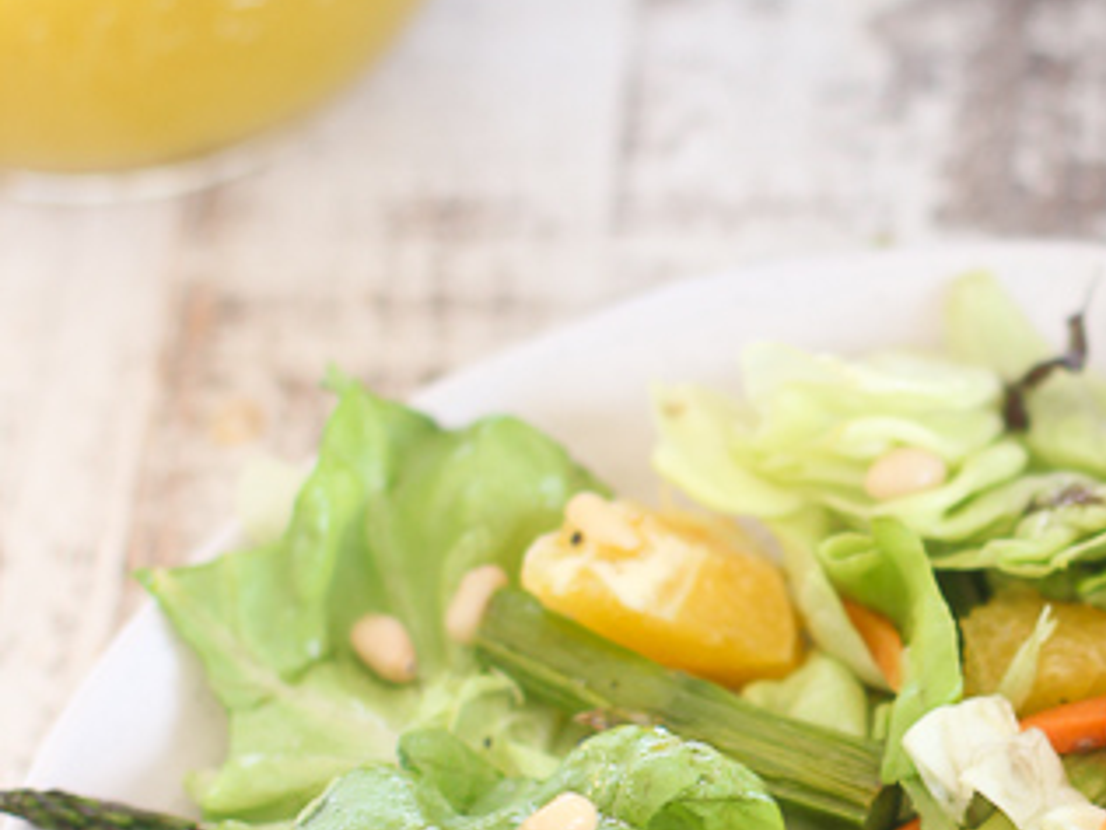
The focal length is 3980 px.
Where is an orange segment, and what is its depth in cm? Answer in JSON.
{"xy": [666, 590], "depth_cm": 48.9}
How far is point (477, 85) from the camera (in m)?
0.61
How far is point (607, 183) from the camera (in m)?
0.60
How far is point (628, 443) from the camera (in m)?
0.52
